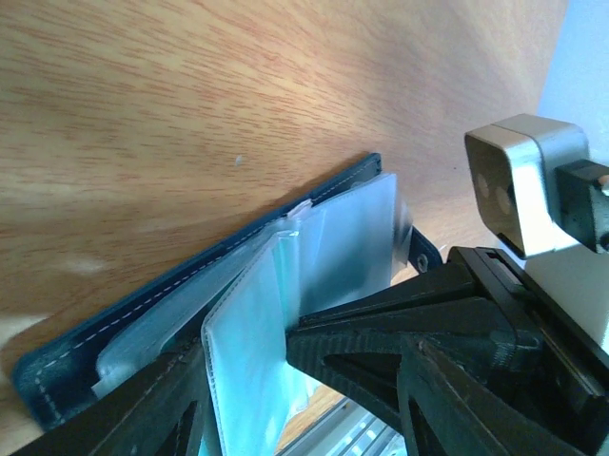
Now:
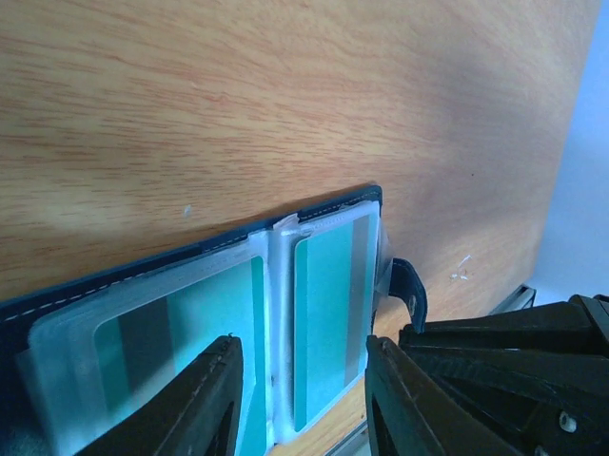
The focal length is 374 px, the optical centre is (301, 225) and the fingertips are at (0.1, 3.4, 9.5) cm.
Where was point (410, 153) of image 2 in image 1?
[410, 138]
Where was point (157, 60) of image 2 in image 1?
[231, 12]
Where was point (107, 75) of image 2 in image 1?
[192, 19]
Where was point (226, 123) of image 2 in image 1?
[277, 82]
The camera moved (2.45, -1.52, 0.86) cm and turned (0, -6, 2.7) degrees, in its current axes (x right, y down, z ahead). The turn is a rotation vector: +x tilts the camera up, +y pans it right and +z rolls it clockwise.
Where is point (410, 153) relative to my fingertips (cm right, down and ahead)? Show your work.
Match in image 1: (410, 138)
Lens distortion: small
With the camera's turn undone = (410, 138) rotated by (0, 6, -2.7) degrees = (450, 129)
Shift in x = 450 - 410 = 40 px
Pixels from centre = 450 - 301 = 149 px
Depth = (focal length * move right - pixels from centre * move ahead) / shift = (374 * 2.45 - 149 * 0.86) / 40 = (916.3 - 128.14) / 40 = 788.16 / 40 = 19.7 cm
Right of the camera = (x - centre x) * depth / focal length = (410 - 301) * 19.7 / 374 = 5.7 cm
Down from the camera = (y - centre y) * depth / focal length = (153 - 225) * 19.7 / 374 = -3.8 cm
From the fingertips = (right, down, depth) - fingertips = (5.7, -3.8, 19.7) - (0.1, 3.4, 9.5) = (5.6, -7.2, 10.2) cm
Is that point where the fingertips would close? no
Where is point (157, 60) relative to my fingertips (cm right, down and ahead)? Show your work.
Match in image 1: (231, 12)
Lens distortion: small
With the camera's turn undone = (231, 12) rotated by (0, 6, -2.7) degrees = (261, 18)
Shift in x = 261 - 157 = 104 px
Pixels from centre = 261 - 301 = -40 px
Depth = (focal length * move right - pixels from centre * move ahead) / shift = (374 * 2.45 - (-40) * 0.86) / 104 = (916.3 - (-34.4)) / 104 = 950.7 / 104 = 9.1 cm
Right of the camera = (x - centre x) * depth / focal length = (157 - 301) * 9.1 / 374 = -3.5 cm
Down from the camera = (y - centre y) * depth / focal length = (60 - 225) * 9.1 / 374 = -4.0 cm
From the fingertips = (right, down, depth) - fingertips = (-3.5, -4.0, 9.1) - (0.1, 3.4, 9.5) = (-3.6, -7.4, -0.4) cm
Is that point where the fingertips would close? no
